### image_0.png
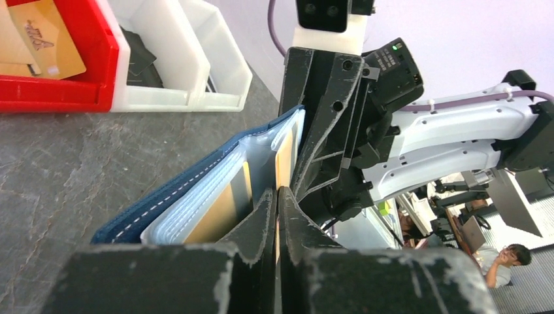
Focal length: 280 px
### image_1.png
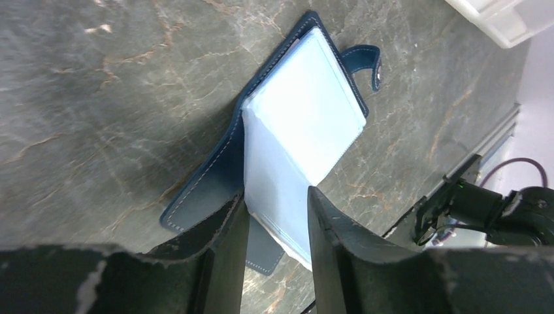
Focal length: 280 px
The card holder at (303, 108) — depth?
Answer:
Roughly 7.5 inches
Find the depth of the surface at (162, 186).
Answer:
Roughly 6.1 inches
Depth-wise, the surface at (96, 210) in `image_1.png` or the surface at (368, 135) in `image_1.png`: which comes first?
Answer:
The surface at (96, 210) in `image_1.png`
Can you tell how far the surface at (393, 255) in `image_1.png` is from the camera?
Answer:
Roughly 2.4 inches
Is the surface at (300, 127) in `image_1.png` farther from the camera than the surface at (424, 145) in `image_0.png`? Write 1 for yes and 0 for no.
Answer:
0
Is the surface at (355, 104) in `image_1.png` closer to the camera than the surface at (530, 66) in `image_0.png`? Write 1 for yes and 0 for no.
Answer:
1
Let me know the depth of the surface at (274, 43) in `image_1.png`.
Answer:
Roughly 6.7 inches
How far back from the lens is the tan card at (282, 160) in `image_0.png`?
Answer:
Roughly 5.8 inches
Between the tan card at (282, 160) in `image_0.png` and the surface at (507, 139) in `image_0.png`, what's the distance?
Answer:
Roughly 15.4 inches
